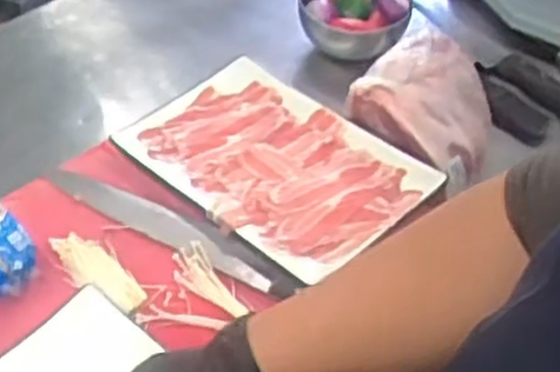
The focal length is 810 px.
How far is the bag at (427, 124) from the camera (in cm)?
88.5
